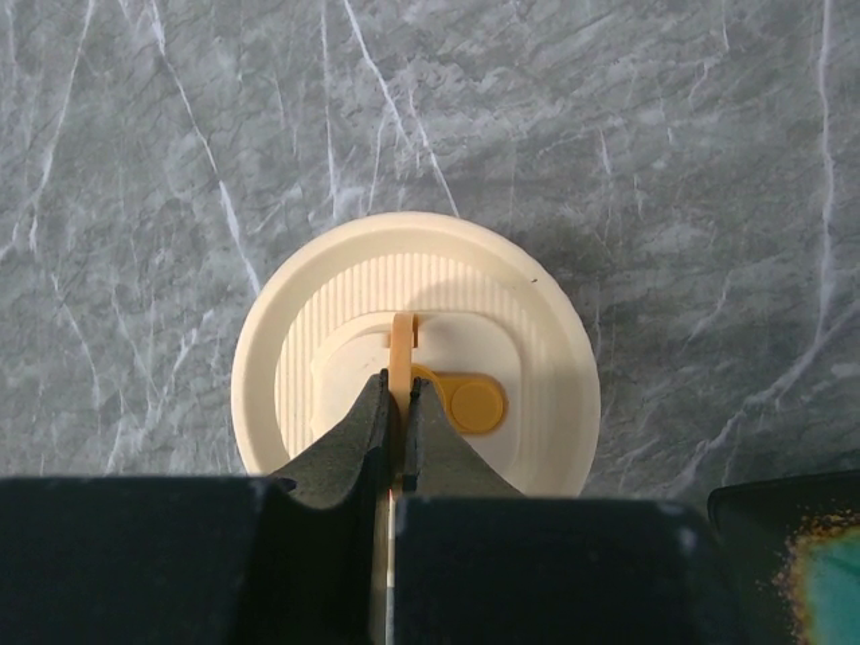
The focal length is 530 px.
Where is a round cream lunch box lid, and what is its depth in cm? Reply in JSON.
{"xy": [440, 268], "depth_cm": 16.3}
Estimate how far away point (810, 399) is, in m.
0.190
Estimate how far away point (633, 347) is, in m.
0.209
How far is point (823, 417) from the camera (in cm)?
18.9
